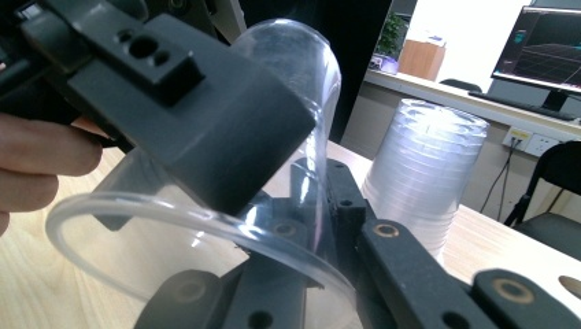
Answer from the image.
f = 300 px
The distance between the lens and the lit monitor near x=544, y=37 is 53.0 inches.
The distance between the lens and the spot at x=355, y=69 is 55.9 inches.
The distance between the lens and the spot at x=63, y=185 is 13.4 inches.
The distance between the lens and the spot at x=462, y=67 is 75.7 inches.
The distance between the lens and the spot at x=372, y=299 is 2.8 inches.
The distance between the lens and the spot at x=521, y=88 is 65.1 inches.
